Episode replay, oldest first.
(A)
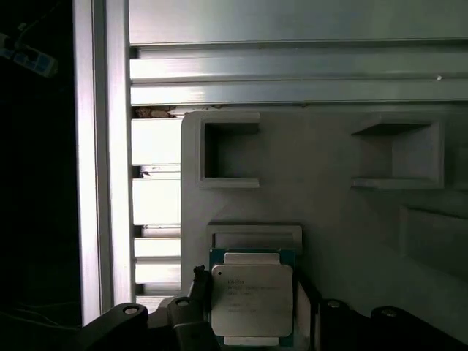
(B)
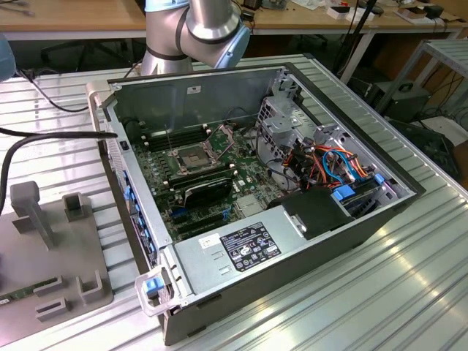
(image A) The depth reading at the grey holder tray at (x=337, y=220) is 7.2 inches.
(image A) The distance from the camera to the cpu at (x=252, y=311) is 5.9 inches.
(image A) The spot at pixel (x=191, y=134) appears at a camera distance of 7.3 inches.
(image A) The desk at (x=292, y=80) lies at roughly 7.4 inches from the camera.
